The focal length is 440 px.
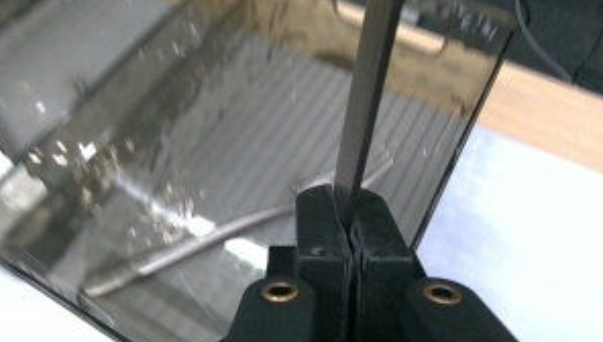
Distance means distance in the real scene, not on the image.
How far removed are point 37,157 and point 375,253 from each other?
0.188 metres

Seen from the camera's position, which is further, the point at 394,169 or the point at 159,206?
the point at 394,169

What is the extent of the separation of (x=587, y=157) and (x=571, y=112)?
0.041 m

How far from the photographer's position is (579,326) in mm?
245

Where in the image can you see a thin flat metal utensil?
[369,74]

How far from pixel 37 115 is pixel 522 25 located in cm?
145.7

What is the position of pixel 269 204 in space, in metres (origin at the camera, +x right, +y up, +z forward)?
(-0.020, -0.021, 0.278)

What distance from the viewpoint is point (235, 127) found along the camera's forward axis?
1.008ft

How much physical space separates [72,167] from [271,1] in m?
0.175

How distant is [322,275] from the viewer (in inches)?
2.95

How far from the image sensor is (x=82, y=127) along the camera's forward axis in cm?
22.4

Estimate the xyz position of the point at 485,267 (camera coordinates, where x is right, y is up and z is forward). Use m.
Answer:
(0.108, -0.057, 0.261)

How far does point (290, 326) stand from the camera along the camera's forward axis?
0.196 feet

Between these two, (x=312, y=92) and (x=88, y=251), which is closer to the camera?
(x=88, y=251)

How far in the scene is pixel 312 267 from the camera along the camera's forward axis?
7.5 cm

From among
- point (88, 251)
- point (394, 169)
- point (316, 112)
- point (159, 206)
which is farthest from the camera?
point (316, 112)

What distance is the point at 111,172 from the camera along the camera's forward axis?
226 mm

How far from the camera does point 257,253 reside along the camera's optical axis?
0.857 ft
